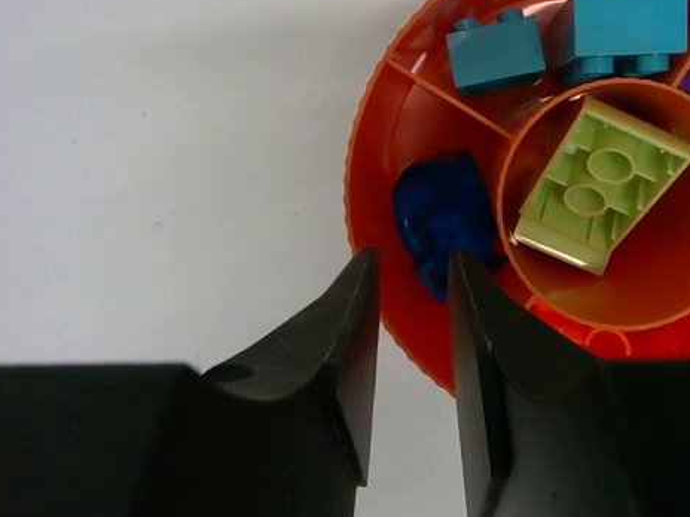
Would turning the camera to the right make the round orange container at 683,290 drift toward the edge of the frame?
No.

Measuring sideways from the small blue plastic lego brick at 497,55, which edge of the frame, right or left, could a ruler reach only in the longest distance?
Left.

